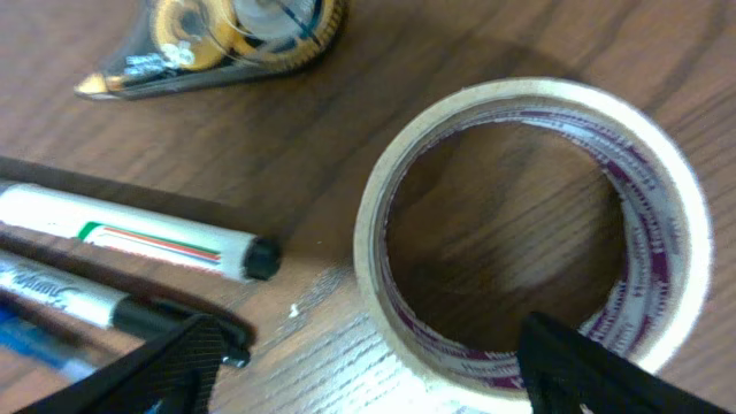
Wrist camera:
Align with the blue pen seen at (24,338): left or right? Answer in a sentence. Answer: In this image, the blue pen seen at (24,338) sits on the gripper's left.
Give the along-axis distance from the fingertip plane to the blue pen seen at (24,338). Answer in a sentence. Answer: Depth-wise, along the approach, the blue pen seen at (24,338) lies in front of the fingers by 3.3 centimeters.
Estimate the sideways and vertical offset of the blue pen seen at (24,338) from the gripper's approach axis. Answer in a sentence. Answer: To center the blue pen seen at (24,338) on the tool axis, the gripper moves 12.8 centimeters to the left and 3.3 centimeters down.
